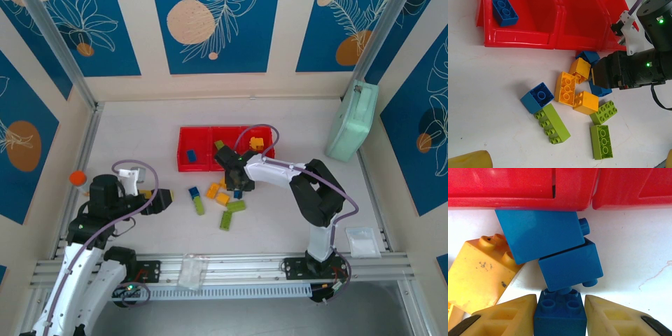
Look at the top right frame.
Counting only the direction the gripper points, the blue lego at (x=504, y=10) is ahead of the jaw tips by 26 centimetres.
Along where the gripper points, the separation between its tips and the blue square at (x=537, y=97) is 17 centimetres.
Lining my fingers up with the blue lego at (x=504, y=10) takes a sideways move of 12 centimetres to the left.
